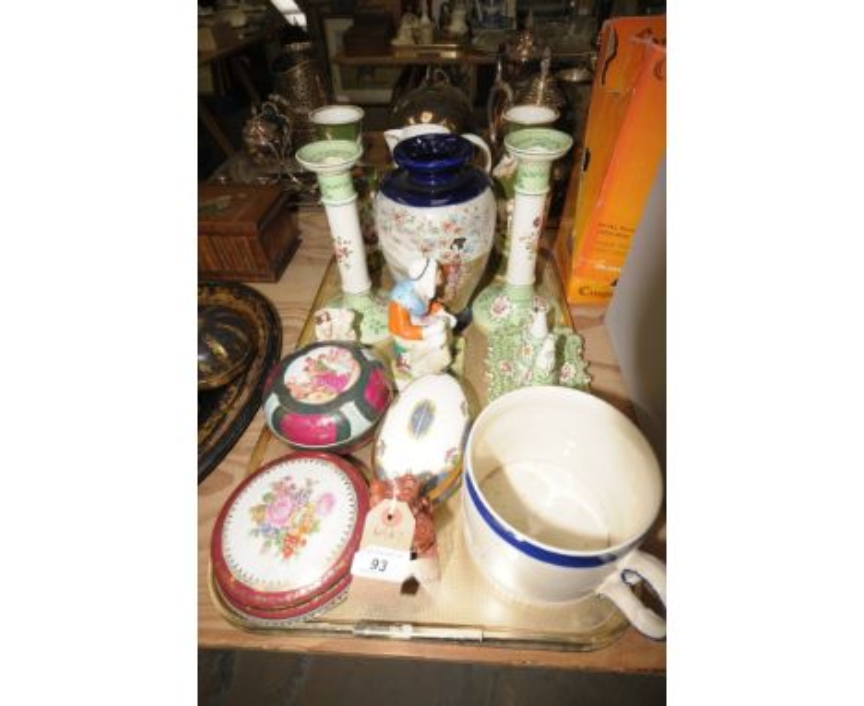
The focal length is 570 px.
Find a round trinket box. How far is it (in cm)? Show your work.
Location: (288, 536)
Edge pixels: (235, 608), (346, 461)
Size in the image = √((346 - 235)² + (608 - 461)²) = 184 px
Physical size ≈ 14.7 cm
Depth = focal length × physical size / size in the image = 570 × 14.7 / 184 = 45.5 cm
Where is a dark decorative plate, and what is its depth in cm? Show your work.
Location: (246, 385)
Edge pixels: (200, 481), (253, 291)
Size in the image = √((253 - 200)² + (481 - 291)²) = 197 px
Physical size ≈ 20.6 cm
Depth = focal length × physical size / size in the image = 570 × 20.6 / 197 = 59.6 cm
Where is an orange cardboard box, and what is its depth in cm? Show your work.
Location: (615, 156)
Edge pixels: (586, 300), (645, 19)
Size in the image = √((645 - 586)² + (300 - 19)²) = 287 px
Physical size ≈ 29.6 cm
Depth = focal length × physical size / size in the image = 570 × 29.6 / 287 = 58.8 cm
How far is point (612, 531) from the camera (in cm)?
47.0
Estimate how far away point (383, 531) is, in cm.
40.3
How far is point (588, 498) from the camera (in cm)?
48.8
